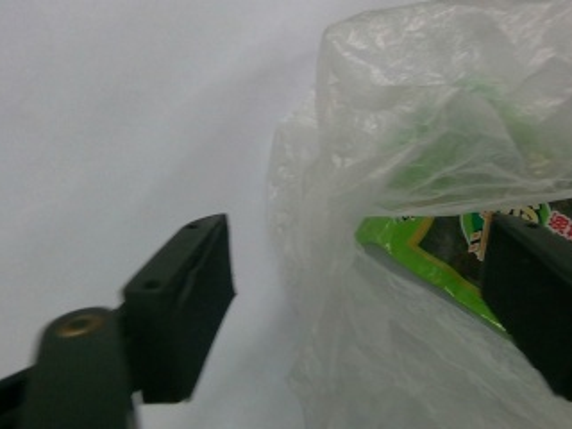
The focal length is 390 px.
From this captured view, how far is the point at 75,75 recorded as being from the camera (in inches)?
8.39

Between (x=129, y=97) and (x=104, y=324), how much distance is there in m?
0.173

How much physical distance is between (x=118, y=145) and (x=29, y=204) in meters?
0.050

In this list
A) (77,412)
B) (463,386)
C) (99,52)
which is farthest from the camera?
(99,52)

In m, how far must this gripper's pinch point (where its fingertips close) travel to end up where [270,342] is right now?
0.096

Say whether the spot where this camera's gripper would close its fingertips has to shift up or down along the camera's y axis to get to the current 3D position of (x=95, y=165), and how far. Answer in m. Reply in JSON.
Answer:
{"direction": "up", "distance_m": 0.032}

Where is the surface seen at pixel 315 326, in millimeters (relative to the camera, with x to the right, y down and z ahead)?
(15, 54, 188)

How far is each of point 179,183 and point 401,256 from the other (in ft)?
0.381

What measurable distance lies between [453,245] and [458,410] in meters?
0.079

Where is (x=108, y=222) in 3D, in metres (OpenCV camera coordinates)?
(-0.086, 0.004, 0.197)

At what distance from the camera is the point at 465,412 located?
7.01 inches

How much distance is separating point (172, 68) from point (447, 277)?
0.180 meters

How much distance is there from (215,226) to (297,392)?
122 millimetres

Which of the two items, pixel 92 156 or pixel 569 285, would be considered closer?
pixel 569 285

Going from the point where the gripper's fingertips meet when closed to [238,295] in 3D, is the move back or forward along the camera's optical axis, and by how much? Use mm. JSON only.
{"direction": "forward", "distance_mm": 79}

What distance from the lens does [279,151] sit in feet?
0.684

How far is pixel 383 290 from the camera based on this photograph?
0.613ft

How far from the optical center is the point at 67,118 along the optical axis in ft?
0.682

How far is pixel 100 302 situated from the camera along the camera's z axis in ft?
0.618

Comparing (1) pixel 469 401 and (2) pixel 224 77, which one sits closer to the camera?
(1) pixel 469 401

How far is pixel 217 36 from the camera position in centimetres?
22.2

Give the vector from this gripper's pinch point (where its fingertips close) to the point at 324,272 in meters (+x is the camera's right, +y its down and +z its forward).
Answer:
(0.000, 0.021, 0.078)

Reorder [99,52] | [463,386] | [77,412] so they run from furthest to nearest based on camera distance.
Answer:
[99,52], [463,386], [77,412]

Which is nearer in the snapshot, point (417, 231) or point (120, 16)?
point (417, 231)

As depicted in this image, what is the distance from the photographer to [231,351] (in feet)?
0.608

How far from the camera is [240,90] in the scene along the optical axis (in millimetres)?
216

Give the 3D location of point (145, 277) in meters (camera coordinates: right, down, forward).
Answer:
(-0.025, 0.012, 0.073)
